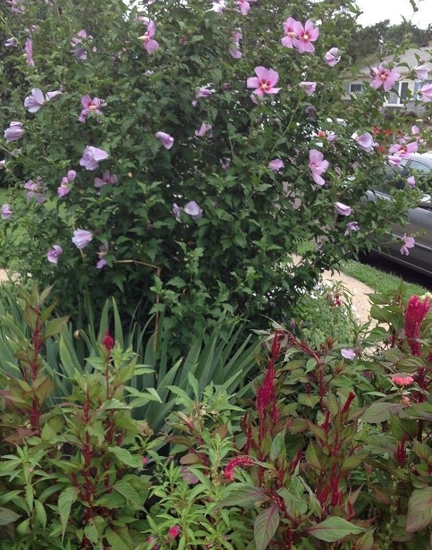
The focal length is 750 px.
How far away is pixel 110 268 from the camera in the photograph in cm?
322

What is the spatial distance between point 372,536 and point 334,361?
84 centimetres

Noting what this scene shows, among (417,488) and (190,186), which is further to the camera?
(190,186)

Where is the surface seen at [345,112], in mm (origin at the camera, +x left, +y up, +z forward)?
(-592, 743, 3541)

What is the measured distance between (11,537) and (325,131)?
7.41 feet

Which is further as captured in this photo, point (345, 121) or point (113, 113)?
point (345, 121)

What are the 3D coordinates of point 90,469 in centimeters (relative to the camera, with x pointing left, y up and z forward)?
(36, -56, 212)

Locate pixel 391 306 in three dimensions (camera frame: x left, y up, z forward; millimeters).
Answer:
(-626, -114, 2740)

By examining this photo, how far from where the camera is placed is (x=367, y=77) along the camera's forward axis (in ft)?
11.6

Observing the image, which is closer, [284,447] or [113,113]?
[284,447]

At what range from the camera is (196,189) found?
3274mm

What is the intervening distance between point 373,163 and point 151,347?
1.33 meters

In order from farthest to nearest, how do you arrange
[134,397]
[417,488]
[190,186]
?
[190,186] → [134,397] → [417,488]

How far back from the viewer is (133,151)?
310 centimetres

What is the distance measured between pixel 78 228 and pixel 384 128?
148 cm

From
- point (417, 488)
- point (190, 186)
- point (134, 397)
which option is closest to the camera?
point (417, 488)

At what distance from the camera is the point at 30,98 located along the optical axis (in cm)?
321

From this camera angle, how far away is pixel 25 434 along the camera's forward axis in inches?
83.9

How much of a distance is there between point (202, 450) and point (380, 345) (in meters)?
0.97

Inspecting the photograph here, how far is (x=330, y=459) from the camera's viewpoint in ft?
6.78

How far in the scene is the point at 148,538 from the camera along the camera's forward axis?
7.09ft

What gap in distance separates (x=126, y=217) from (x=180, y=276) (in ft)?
1.20

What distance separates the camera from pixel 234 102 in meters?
3.27
